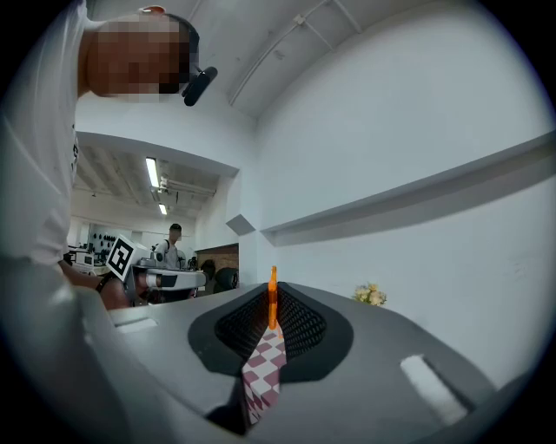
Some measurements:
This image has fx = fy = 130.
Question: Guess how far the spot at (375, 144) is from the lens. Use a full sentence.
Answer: In this image, the depth of the spot at (375, 144) is roughly 0.499m.

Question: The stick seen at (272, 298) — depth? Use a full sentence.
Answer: The image puts the stick seen at (272, 298) at a depth of 0.099m.

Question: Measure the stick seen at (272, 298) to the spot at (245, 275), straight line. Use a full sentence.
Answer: The straight-line distance between the stick seen at (272, 298) and the spot at (245, 275) is 1.292m.

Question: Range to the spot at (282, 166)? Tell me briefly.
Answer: The camera is separated from the spot at (282, 166) by 1.045m.

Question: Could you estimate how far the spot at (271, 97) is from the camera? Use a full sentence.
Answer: The distance between the lens and the spot at (271, 97) is 1.362m.

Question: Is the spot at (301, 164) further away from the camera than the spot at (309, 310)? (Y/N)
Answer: Y.

